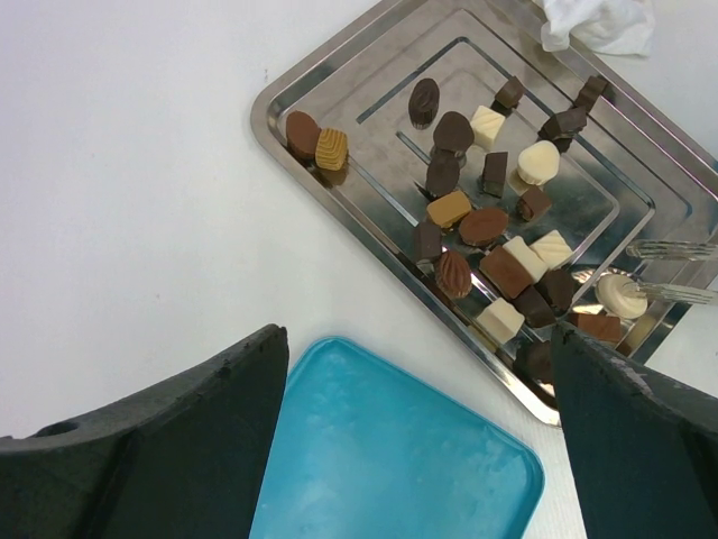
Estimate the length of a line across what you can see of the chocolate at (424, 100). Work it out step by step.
Actual size ≈ 3.8 cm
Opposite edges: (424, 79), (424, 128)
Size in the image = 128 − 79 = 49 px
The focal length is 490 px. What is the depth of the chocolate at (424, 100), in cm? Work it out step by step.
Distance from the camera = focal length × actual size / size in the image = 490 × 3.8 / 49 = 38.0 cm
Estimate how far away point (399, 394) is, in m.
0.336
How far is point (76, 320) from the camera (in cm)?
33.3
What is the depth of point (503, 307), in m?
0.336
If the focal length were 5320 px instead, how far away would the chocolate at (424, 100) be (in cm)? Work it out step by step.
Distance from the camera = focal length × actual size / size in the image = 5320 × 3.8 / 49 = 412.6 cm
